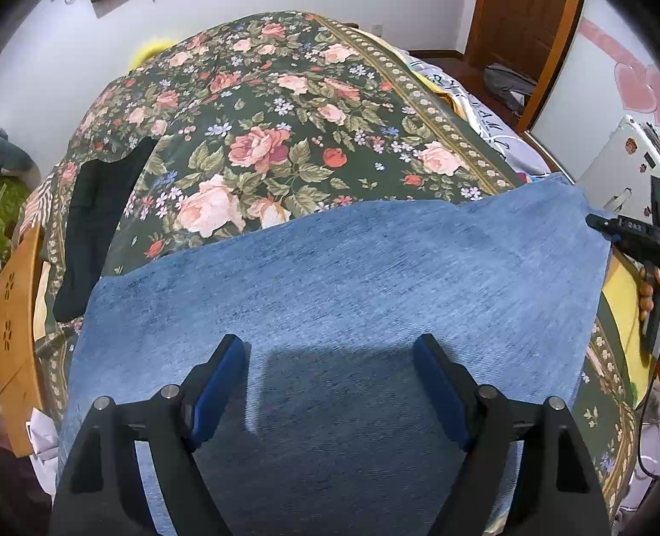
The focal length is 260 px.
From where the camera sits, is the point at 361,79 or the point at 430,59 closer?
the point at 361,79

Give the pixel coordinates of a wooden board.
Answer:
(15, 318)

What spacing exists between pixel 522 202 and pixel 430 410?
0.230 meters

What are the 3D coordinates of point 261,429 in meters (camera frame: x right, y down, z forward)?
(-0.030, 0.071, 0.097)

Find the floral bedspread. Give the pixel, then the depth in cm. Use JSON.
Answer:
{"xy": [259, 135], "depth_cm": 22.4}

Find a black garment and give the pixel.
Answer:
(97, 216)

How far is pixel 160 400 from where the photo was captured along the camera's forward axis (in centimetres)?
6.3

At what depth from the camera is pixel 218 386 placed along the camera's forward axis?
0.081 m

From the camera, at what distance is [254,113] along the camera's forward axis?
23.4cm

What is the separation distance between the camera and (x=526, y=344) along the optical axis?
11.3cm

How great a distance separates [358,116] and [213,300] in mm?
271

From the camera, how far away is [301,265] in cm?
15.3

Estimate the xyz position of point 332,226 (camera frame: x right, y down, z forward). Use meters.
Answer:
(0.002, -0.028, 0.172)

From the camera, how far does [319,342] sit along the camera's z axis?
0.402ft

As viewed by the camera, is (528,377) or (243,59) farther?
(243,59)

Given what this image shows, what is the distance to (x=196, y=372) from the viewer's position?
8.0 centimetres

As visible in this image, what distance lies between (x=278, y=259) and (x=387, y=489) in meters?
0.136

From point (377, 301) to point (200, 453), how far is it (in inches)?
4.67

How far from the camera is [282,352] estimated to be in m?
0.120

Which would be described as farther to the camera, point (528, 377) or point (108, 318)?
point (108, 318)
